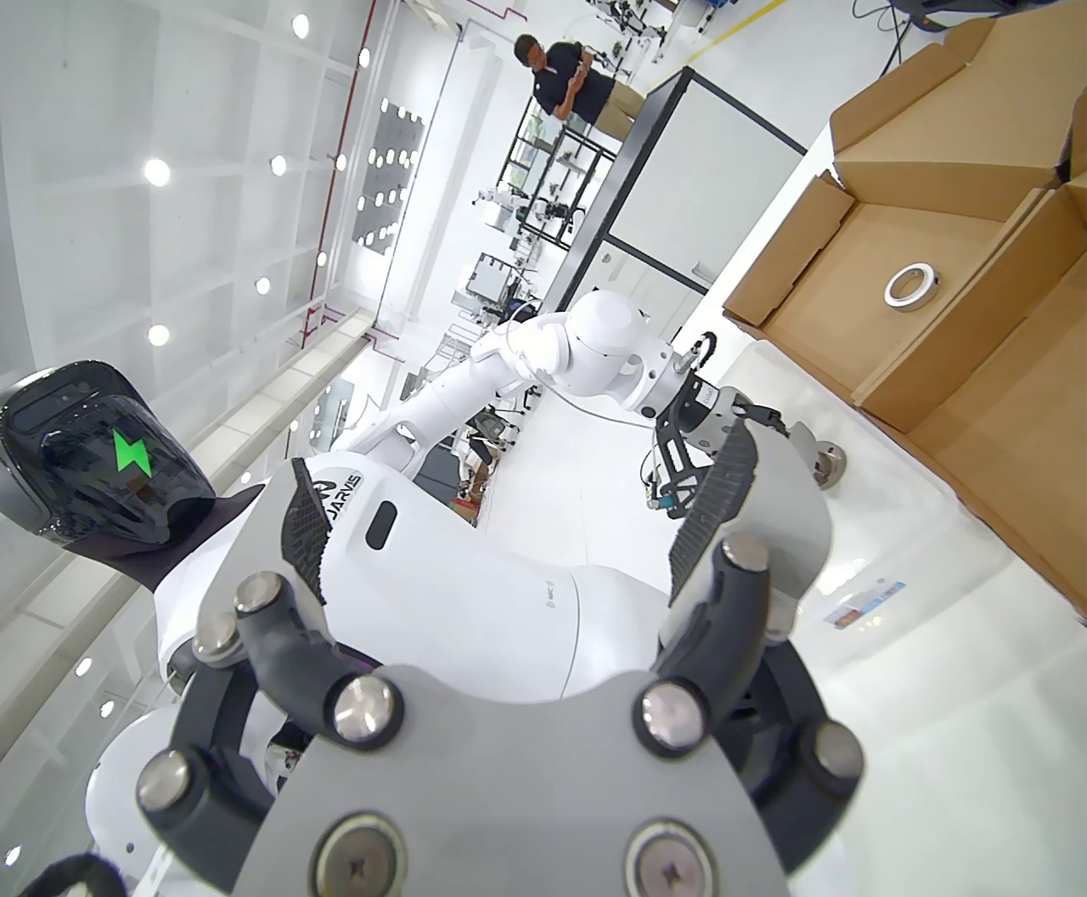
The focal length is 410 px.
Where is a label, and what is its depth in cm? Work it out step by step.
Position in the image: (870, 599)
Endpoints: (831, 624), (892, 582)
Span in pixels = sqrt((892 - 831)^2 + (624 - 582)^2) = 74 px
True span: about 6.5 cm
Depth = focal length * true span / span in pixels = 410 * 6.5 / 74 = 36.0 cm
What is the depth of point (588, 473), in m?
3.143
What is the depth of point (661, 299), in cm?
105.3
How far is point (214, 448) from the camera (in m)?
5.481
